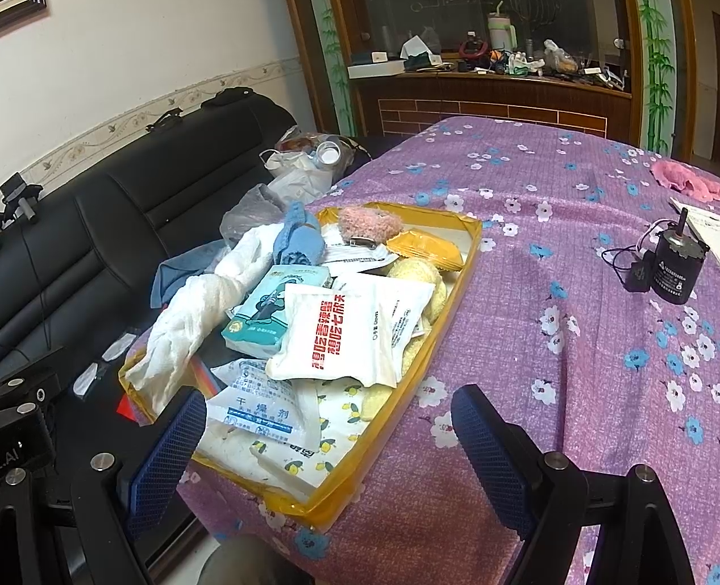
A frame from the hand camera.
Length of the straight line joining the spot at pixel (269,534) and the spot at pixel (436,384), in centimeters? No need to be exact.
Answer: 15 centimeters
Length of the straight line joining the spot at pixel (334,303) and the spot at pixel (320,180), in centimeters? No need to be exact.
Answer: 100 centimeters
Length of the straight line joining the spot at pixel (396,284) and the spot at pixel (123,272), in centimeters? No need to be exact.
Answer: 94 centimeters
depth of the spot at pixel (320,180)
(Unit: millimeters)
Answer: 1128 millimeters
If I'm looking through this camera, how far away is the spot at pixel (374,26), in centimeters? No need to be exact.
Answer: 126 centimeters
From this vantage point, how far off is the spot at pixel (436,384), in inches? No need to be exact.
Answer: 9 inches
